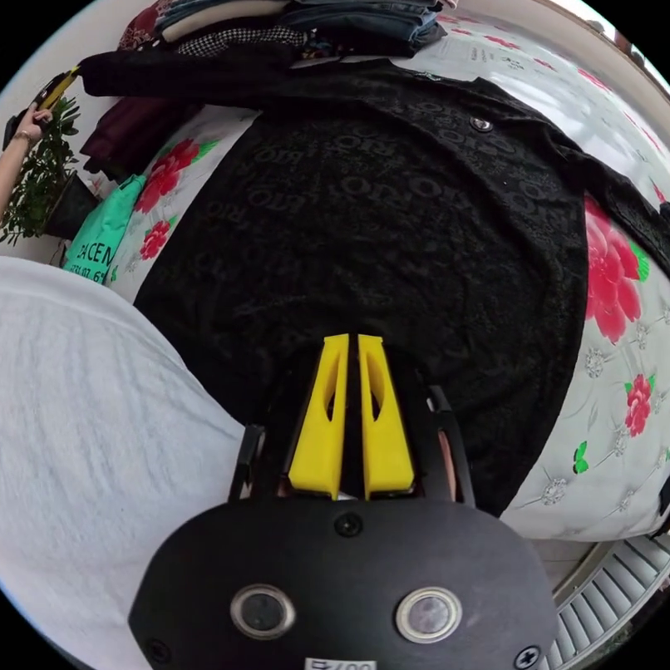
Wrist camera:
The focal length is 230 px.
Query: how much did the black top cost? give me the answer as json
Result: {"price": null, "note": "can't tell the price from the photo"}
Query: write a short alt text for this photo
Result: A gripper with yellow jaws hovers over a black long-sleeved top spread out on a floral bed cover.
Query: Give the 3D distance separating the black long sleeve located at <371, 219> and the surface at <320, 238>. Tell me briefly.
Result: approx 2.5 in
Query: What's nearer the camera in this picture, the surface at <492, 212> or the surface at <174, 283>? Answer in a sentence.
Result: The surface at <492, 212> is closest.
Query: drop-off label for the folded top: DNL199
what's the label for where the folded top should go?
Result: The label for the folded top's drop-off is DNL199.
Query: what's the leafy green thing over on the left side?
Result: a potted plant
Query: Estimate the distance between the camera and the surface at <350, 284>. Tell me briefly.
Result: Close to 9.8 in.
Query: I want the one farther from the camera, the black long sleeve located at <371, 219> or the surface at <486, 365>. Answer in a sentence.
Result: I'd go with the black long sleeve located at <371, 219>.
